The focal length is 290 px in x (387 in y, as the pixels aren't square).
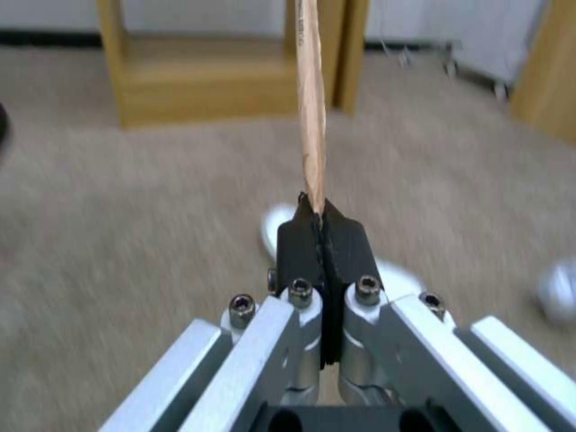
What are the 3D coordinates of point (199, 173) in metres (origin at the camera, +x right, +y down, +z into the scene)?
(-0.188, -0.067, 0.617)

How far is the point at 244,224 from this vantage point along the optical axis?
0.522m

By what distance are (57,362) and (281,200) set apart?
0.386 m

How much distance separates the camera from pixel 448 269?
502 millimetres

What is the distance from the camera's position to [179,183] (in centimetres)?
58.6

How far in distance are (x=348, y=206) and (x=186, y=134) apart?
1.383 ft

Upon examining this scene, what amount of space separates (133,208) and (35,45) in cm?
93.8

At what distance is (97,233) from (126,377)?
0.725 feet

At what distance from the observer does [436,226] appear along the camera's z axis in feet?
1.918

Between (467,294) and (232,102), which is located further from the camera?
(232,102)

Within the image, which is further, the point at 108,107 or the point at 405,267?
the point at 108,107

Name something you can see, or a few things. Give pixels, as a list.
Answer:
- stick (312, 108)

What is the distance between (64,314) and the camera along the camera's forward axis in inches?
14.55

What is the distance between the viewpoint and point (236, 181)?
612mm

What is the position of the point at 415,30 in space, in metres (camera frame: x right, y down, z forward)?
(0.708, -0.775, 1.616)

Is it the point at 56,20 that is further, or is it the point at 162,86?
the point at 56,20

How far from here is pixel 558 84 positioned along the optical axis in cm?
91.7

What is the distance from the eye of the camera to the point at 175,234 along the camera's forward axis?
48.7 cm
